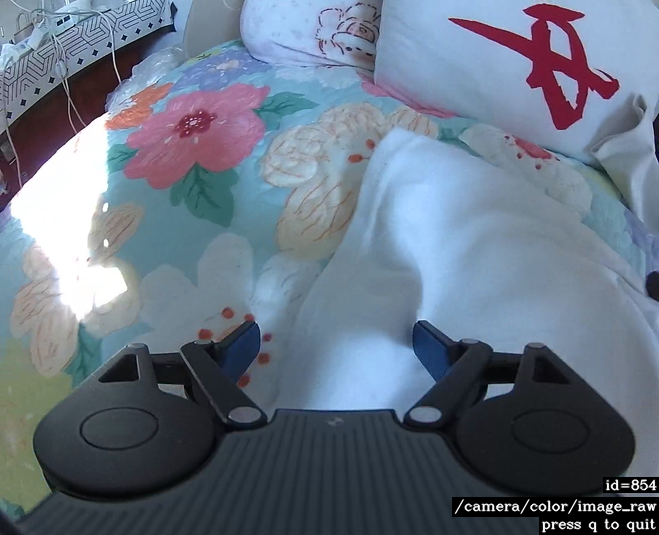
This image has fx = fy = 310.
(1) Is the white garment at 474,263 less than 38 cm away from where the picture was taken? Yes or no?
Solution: yes
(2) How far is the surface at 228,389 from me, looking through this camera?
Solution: That's 7.0 cm.
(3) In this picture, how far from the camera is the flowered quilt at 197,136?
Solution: Depth: 25.3 cm.
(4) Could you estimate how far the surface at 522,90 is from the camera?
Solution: That's 21.4 cm.
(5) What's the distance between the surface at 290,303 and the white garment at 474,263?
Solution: I'd say 11.5 cm.
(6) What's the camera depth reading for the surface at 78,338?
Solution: I'd estimate 14.4 cm.
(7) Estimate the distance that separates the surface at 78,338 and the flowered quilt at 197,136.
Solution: ~20.3 cm
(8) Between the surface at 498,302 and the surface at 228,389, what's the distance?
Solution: Roughly 15.6 cm.
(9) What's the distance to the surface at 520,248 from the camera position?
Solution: I'd say 17.6 cm.
